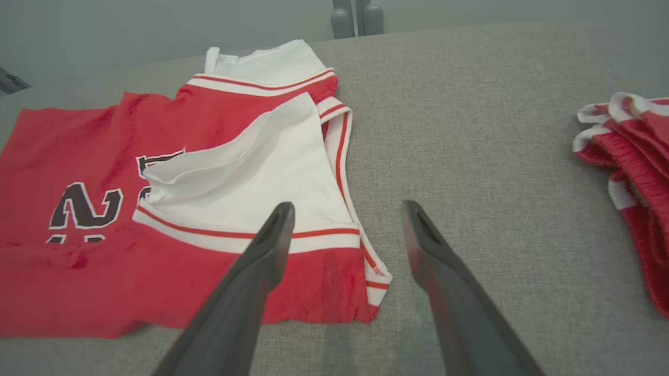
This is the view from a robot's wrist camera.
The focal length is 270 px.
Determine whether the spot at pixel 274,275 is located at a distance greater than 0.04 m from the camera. Yes.
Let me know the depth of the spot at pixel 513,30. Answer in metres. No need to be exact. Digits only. 0.28
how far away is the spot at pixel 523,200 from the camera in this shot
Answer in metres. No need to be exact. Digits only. 0.18
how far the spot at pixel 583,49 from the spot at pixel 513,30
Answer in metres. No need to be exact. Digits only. 0.07
